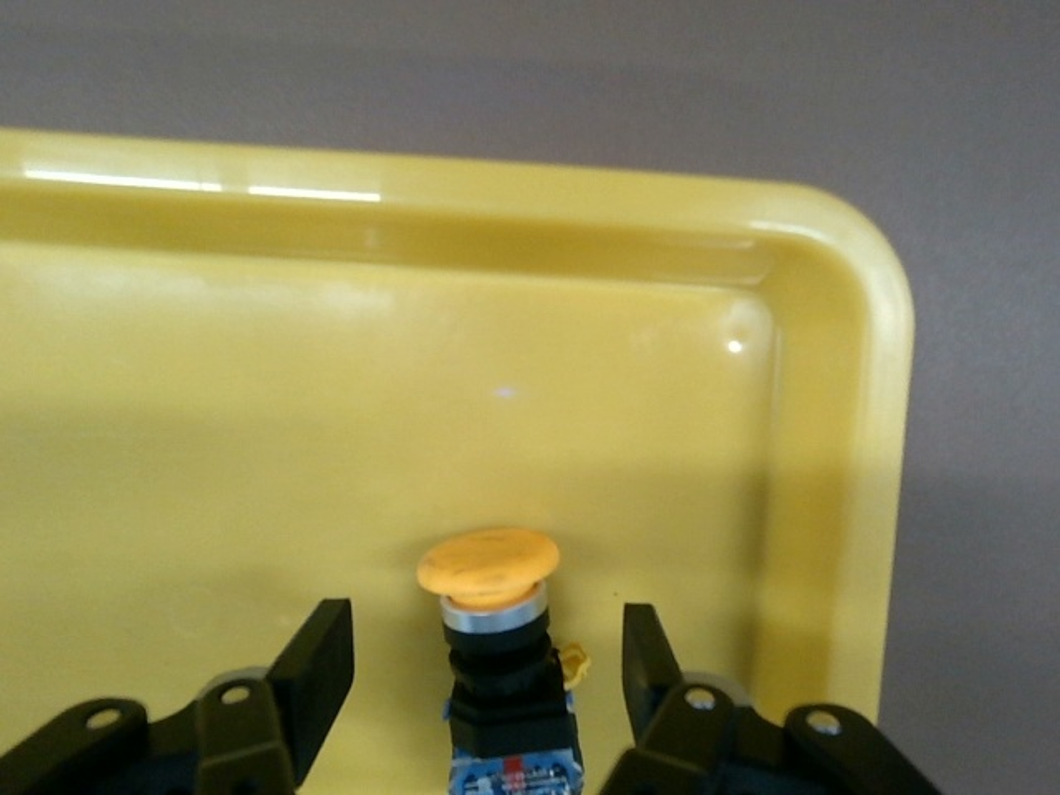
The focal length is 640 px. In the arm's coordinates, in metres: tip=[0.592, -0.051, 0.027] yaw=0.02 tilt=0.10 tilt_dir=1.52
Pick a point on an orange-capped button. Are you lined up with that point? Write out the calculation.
Orange-capped button: pixel (494, 638)
Spot straight below the gripper: (492, 630)
Error right in the image ~ 0.001 m
Error up in the image ~ -0.003 m
Image right, in the arm's axes = (cos(yaw), sin(yaw)) = (cos(0.02), sin(0.02)) = (1.000, 0.020)
Image up, in the arm's axes = (-sin(yaw), cos(yaw)) = (-0.020, 1.000)
Move = error right * image right + error up * image up = 0.001 * (1.000, 0.020) + (-0.003) * (-0.020, 1.000) = (0.001, -0.003) m
New position = tip + move = (0.592, -0.051) + (0.001, -0.003) = (0.593, -0.054) m
Length of the move = sqrt(0.001**2 + (-0.003)**2) = 0.003 m
Lined up (within 0.02 m)? 0.003 < 0.02, so yes
